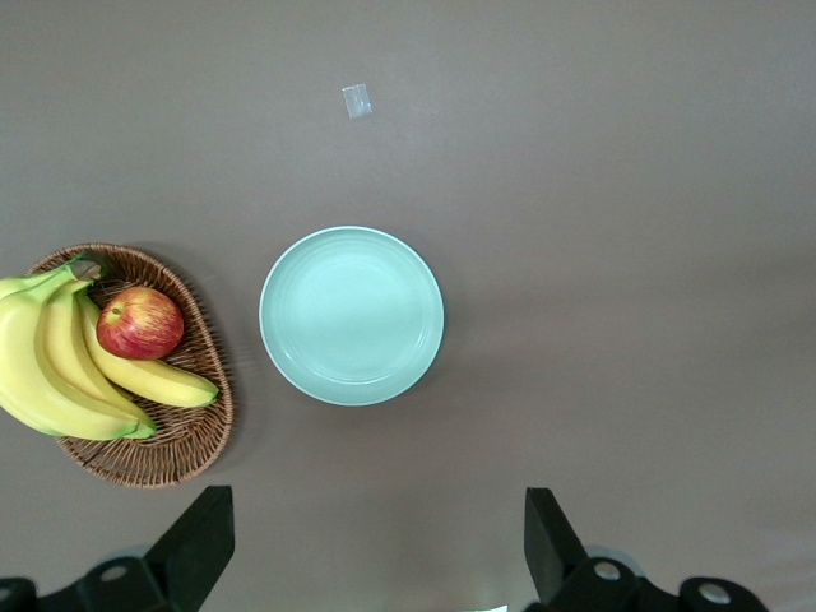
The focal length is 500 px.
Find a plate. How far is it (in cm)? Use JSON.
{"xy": [352, 313], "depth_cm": 55.0}
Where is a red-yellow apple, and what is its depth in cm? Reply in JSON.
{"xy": [140, 325], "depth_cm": 47.7}
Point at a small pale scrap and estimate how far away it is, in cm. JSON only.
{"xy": [355, 94], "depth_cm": 50.6}
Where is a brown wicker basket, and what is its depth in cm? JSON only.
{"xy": [188, 440], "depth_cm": 56.9}
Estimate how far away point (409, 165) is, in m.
0.523
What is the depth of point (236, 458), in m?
0.588
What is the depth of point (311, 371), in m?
0.557
